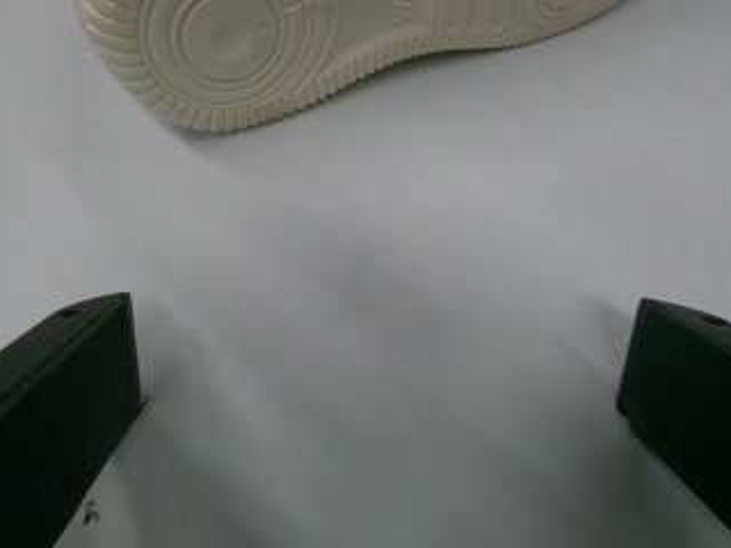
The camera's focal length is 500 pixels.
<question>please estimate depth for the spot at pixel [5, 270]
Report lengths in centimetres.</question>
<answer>roughly 10.2 centimetres</answer>
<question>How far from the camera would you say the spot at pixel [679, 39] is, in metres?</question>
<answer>roughly 0.147 metres</answer>
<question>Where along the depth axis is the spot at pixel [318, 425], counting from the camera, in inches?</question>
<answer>roughly 3.7 inches</answer>
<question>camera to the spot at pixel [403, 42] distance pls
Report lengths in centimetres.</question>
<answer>roughly 12.1 centimetres</answer>
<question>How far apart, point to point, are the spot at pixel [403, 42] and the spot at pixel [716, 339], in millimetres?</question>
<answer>roughly 91 millimetres</answer>
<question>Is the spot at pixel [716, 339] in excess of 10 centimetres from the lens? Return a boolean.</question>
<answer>false</answer>
